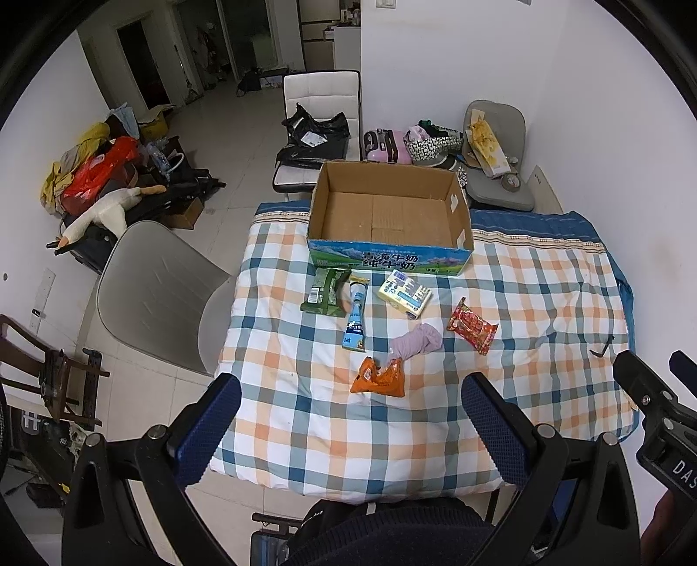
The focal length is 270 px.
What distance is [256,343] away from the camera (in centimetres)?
49.9

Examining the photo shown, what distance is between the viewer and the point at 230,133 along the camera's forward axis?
2.126 meters

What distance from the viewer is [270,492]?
35.32 inches

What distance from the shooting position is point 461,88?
94.5 cm

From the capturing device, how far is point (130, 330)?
1.744ft

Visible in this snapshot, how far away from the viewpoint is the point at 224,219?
62.89 inches

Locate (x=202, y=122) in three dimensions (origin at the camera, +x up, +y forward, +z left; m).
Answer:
(2.049, 2.327, 1.748)

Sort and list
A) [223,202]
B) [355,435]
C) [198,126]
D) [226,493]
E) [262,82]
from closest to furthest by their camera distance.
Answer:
[355,435], [226,493], [223,202], [198,126], [262,82]

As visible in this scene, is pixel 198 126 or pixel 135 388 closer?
pixel 135 388

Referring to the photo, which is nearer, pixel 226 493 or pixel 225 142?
pixel 226 493

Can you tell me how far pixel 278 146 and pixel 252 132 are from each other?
48.8 cm

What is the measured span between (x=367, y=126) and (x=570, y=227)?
112.2 centimetres

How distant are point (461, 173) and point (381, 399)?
1152 mm

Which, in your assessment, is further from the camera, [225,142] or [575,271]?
[225,142]

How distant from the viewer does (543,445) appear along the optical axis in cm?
5.6

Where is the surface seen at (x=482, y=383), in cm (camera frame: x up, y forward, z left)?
(-3.6, 9.6, -5.4)

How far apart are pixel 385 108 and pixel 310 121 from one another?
393 millimetres

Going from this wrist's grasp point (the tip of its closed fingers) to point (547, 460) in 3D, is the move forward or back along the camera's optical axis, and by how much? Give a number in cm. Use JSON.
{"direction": "back", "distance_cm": 8.1}

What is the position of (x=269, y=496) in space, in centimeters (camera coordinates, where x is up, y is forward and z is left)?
(-87.9, 88.9, 35.1)

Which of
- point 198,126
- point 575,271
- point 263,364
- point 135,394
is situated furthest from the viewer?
point 198,126

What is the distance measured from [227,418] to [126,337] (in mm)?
690

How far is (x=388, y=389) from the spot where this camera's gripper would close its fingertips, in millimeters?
327

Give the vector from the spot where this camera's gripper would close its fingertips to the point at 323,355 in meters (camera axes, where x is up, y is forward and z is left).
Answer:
(-0.077, 0.354, 0.049)

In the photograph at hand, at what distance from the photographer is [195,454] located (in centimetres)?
6.6

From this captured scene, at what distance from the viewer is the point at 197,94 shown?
9.142 feet

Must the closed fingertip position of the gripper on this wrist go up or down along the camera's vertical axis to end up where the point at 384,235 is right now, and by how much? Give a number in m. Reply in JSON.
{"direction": "up", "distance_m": 0.174}

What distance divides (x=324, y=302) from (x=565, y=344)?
575 mm
